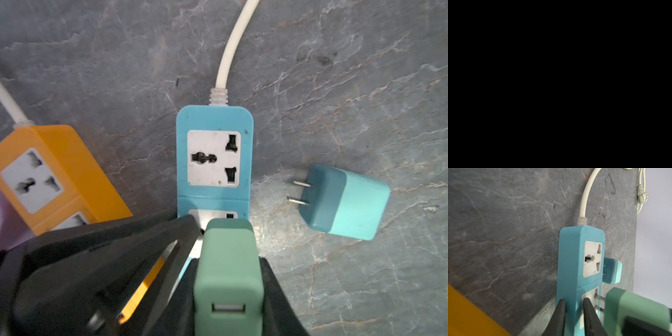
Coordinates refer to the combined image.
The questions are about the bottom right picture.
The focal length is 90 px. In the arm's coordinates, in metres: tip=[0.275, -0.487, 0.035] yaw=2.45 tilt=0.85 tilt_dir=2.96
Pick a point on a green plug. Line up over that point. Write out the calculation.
Green plug: pixel (632, 307)
Going straight down, the gripper lands at: (570, 304)
Error right in the image: about 0.024 m
Error up in the image: about 0.008 m, ignoring height (the point only appears below the landing spot because of the viewpoint)
Image right, in the arm's axes = (cos(yaw), sin(yaw)) = (cos(2.45), sin(2.45)) = (-0.770, 0.638)
Image up, in the arm's axes = (-sin(yaw), cos(yaw)) = (-0.638, -0.770)
Move = error right * image right + error up * image up = 0.024 * (-0.770, 0.638) + 0.008 * (-0.638, -0.770) = (-0.024, 0.009) m
Goal = tip + move = (0.275, -0.487) + (-0.024, 0.009) = (0.251, -0.478) m
Length of the move = sqrt((-0.024)^2 + 0.009^2) = 0.026 m
Lined up before moving (within 0.02 m)? 0.026 >= 0.02, so no
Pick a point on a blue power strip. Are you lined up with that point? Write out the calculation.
Blue power strip: pixel (570, 255)
Going straight down, the gripper lands at: (570, 304)
Error right in the image: about 0.000 m
Error up in the image: about 0.047 m
Image right, in the arm's axes = (cos(yaw), sin(yaw)) = (cos(2.45), sin(2.45)) = (-0.770, 0.638)
Image up, in the arm's axes = (-sin(yaw), cos(yaw)) = (-0.638, -0.770)
Move = error right * image right + error up * image up = 0.000 * (-0.770, 0.638) + 0.047 * (-0.638, -0.770) = (-0.030, -0.036) m
Goal = tip + move = (0.275, -0.487) + (-0.030, -0.036) = (0.245, -0.523) m
Length of the move = sqrt((-0.030)^2 + (-0.036)^2) = 0.047 m
Lined up (within 0.02 m)? 0.047 >= 0.02, so no
